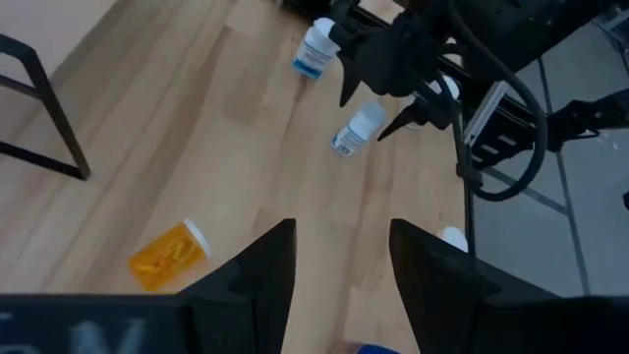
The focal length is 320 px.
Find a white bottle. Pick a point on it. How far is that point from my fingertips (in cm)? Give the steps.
Where the fingertips would meet: at (346, 235), depth ≈ 11.0 cm
White bottle: at (317, 49), depth ≈ 45.9 cm
Forward = object depth - fingertip depth = 45.9 - 11.0 = 34.9 cm
Right of the fingertips ≈ -0.8 cm
Down from the fingertips ≈ -20.8 cm
Total distance = √(forward² + right² + down²) = √(34.9² + (-0.8)² + (-20.8)²) = 40.6 cm
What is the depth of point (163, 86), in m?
0.40
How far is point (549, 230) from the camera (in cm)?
202.1
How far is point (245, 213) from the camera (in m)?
0.39
